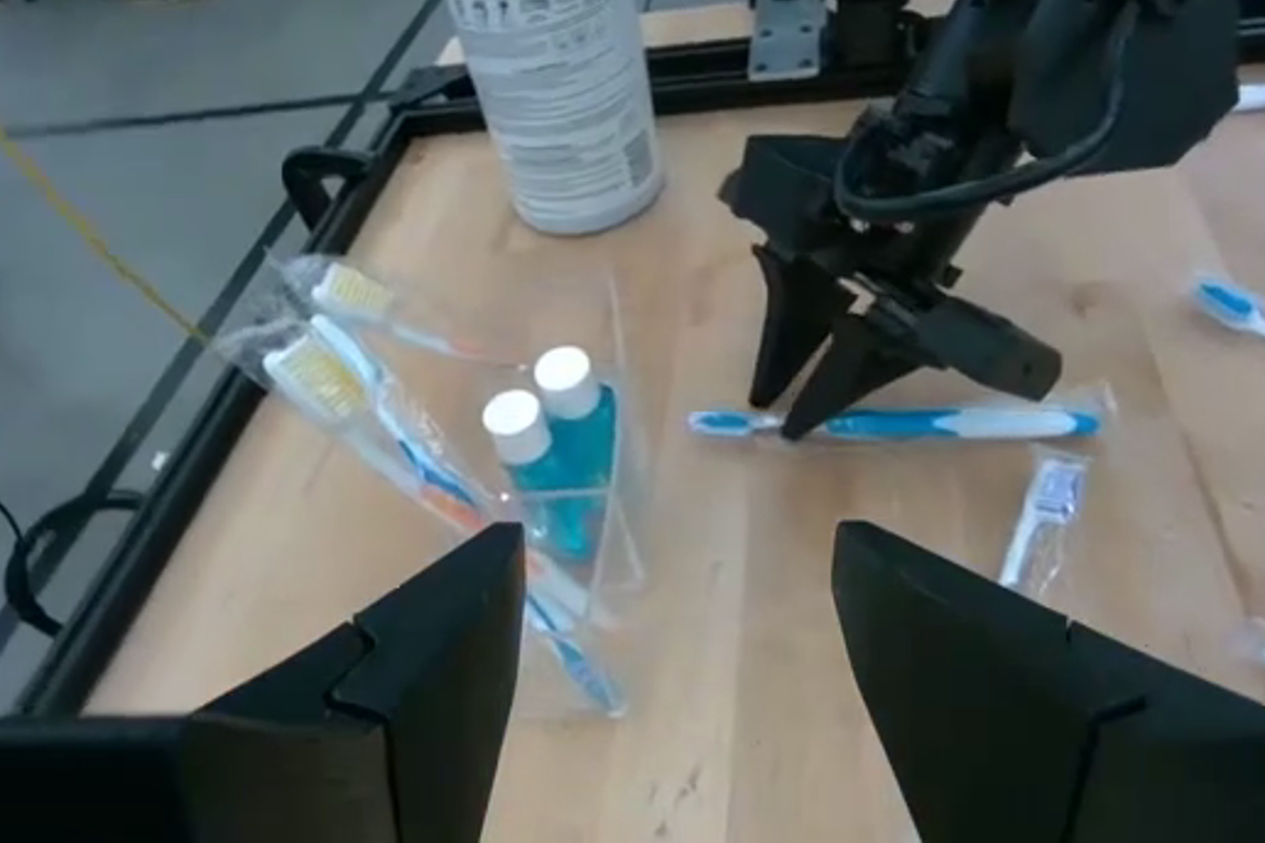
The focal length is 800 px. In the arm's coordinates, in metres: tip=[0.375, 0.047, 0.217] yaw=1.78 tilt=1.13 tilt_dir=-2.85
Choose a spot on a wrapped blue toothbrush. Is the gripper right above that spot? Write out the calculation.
Wrapped blue toothbrush: pixel (940, 420)
Going straight down, the gripper lands: below the image
Offset right in the image ≈ 0.110 m
Offset up in the image ≈ 0.188 m
Image right, in the arm's axes = (cos(yaw), sin(yaw)) = (cos(1.78), sin(1.78)) = (-0.208, 0.978)
Image up, in the arm's axes = (-sin(yaw), cos(yaw)) = (-0.978, -0.208)
Move = offset right × image right + offset up × image up = 0.110 × (-0.208, 0.978) + 0.188 × (-0.978, -0.208) = (-0.207, 0.068) m
Goal = tip + move = (0.375, 0.047) + (-0.207, 0.068) = (0.168, 0.115) m
Length of the move = √((-0.207)² + 0.068²) = 0.218 m
Lined up (within 0.02 m)? 0.218 ≥ 0.02, so no
